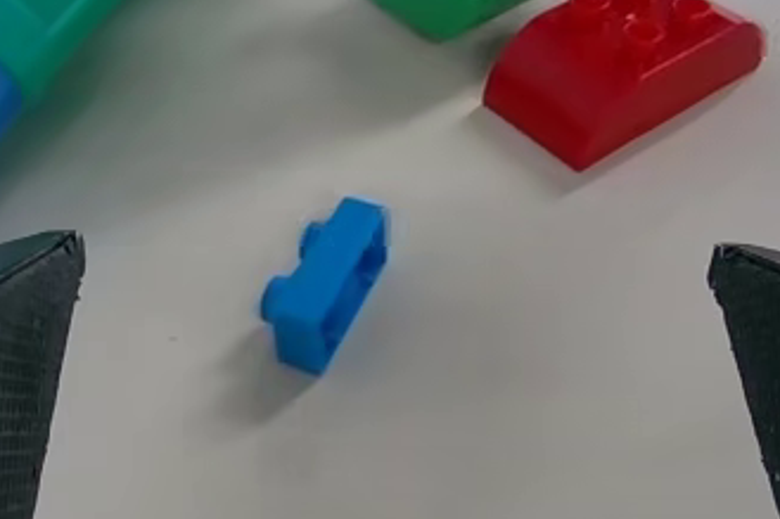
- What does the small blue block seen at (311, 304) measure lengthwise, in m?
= 0.034
